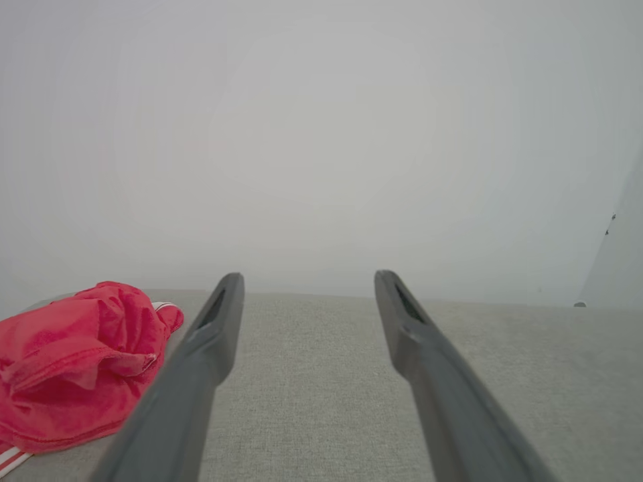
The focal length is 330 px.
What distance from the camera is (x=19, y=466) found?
22.5 centimetres

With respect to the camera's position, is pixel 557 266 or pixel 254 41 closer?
pixel 254 41

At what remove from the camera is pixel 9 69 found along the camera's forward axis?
17.84 inches

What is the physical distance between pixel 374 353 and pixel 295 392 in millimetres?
100

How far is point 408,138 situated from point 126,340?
19.82 inches

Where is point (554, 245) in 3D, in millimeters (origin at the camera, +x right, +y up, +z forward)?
(481, -9, 689)

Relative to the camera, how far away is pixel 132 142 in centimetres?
51.2

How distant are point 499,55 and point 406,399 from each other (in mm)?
558

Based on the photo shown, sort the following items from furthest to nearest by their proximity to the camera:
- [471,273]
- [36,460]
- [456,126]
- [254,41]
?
1. [471,273]
2. [456,126]
3. [254,41]
4. [36,460]

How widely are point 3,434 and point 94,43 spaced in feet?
1.64

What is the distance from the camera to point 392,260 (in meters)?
0.65

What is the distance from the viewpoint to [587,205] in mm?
666

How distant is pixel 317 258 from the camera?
0.63 meters

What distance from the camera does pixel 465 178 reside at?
24.05 inches

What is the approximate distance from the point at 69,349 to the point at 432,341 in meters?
0.23

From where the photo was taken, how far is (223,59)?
486 mm

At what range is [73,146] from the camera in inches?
19.82

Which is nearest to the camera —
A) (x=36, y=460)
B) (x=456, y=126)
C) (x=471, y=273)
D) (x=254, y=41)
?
(x=36, y=460)

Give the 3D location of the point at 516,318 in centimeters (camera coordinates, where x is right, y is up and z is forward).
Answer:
(25.7, -10.3, 44.5)

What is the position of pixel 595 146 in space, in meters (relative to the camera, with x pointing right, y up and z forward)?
(0.523, 0.180, 0.625)

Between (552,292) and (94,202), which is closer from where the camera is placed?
(94,202)

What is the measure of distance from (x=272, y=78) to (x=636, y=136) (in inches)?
27.70

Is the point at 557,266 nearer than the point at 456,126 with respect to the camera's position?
No
